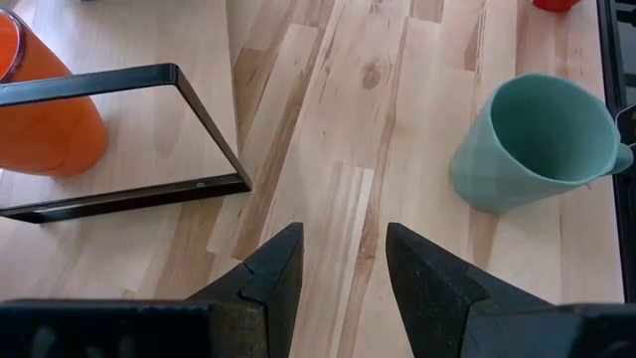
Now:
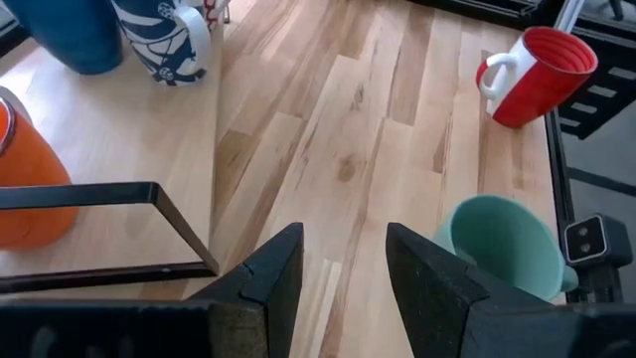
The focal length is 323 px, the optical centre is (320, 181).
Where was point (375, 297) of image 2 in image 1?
[409, 199]
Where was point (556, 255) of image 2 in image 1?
[610, 130]
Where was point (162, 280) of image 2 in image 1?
[199, 199]
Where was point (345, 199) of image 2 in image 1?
[371, 106]
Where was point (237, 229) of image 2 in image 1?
[264, 145]
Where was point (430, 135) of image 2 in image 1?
[461, 31]
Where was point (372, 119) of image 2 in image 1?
[394, 20]
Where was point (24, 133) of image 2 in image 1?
[36, 48]
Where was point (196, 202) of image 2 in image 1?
[220, 117]
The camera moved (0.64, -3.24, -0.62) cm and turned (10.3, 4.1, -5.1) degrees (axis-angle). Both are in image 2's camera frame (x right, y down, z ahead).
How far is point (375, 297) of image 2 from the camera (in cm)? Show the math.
In image 1: (409, 199)
Lens distortion: small
Corrected for the turn = (409, 199) rotated by (-10.3, -4.1, 5.1) degrees = (382, 265)
Parallax in y = 265 - 297 = -32 px
Pixels from centre = 265 - 181 = 84 px
Depth = (focal length × move down - pixels from centre × move ahead) / parallax = (323 × (-3.24) - 84 × (-0.62)) / (-32) = (-1046.52 - (-52.08)) / (-32) = -994.44 / (-32) = 31.1 cm
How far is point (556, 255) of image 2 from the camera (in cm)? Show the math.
In image 1: (610, 130)
Lens distortion: small
Corrected for the turn = (610, 130) rotated by (-10.3, -4.1, 5.1) degrees = (570, 213)
Parallax in y = 213 - 255 = -42 px
Pixels from centre = 213 - 181 = 32 px
Depth = (focal length × move down - pixels from centre × move ahead) / parallax = (323 × (-3.24) - 32 × (-0.62)) / (-42) = (-1046.52 - (-19.84)) / (-42) = -1026.68 / (-42) = 24.4 cm
